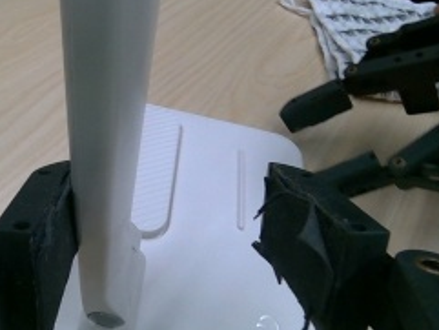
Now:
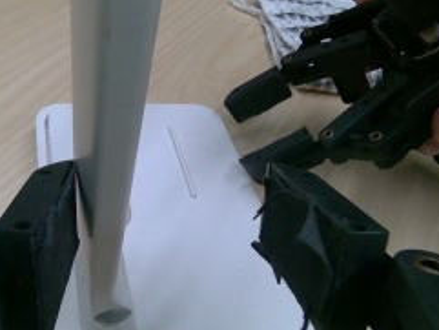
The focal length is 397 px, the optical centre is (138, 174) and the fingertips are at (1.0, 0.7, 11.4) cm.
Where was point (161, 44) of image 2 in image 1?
[207, 47]
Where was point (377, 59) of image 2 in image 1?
out of view
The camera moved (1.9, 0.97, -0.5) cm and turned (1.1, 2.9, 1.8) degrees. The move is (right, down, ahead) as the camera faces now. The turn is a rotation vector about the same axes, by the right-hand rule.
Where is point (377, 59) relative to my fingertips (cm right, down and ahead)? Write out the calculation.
Match in image 1: out of view, so can't triangulate
Depth by eye ≈ 21.9 cm
Right of the camera = (x - centre x) × depth / focal length = (377 - 138) × 21.9 / 397 = 13.2 cm
Down from the camera = (y - centre y) × depth / focal length = (59 - 174) × 21.9 / 397 = -6.3 cm
From the fingertips = (right, down, depth) - fingertips = (13.2, -6.3, 21.9) - (1.0, 0.7, 11.4) = (12.2, -7.0, 10.5) cm
Between the fingers? no
